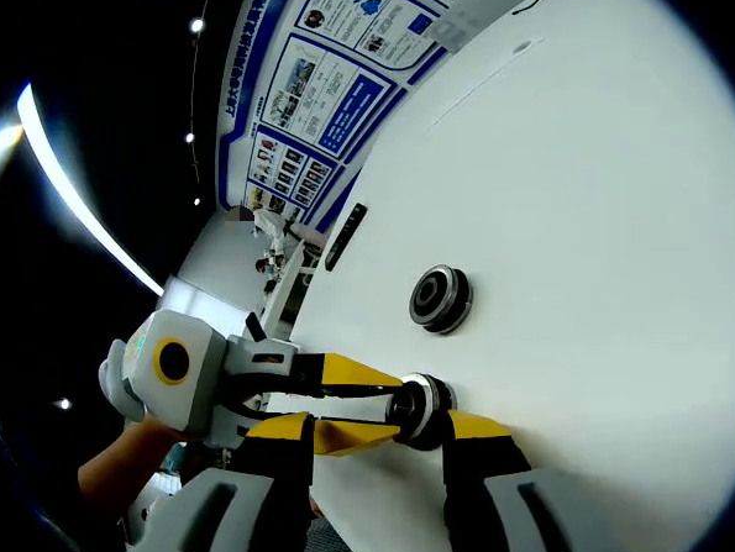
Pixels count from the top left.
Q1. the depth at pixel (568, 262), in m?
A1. The depth is 0.099 metres.

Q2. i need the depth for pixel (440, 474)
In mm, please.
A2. Estimated at 104 millimetres.

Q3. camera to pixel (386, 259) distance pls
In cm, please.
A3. Approximately 30.8 centimetres.

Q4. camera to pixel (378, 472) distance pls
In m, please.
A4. Pixel (378, 472) sits about 0.143 metres away.

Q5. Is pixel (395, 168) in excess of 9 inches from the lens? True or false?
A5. True

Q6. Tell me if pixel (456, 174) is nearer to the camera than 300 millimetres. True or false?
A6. True

